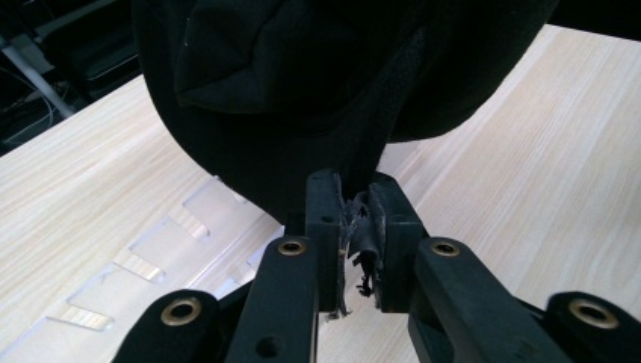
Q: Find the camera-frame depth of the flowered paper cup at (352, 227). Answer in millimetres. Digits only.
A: not in this picture
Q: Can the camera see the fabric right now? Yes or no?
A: yes
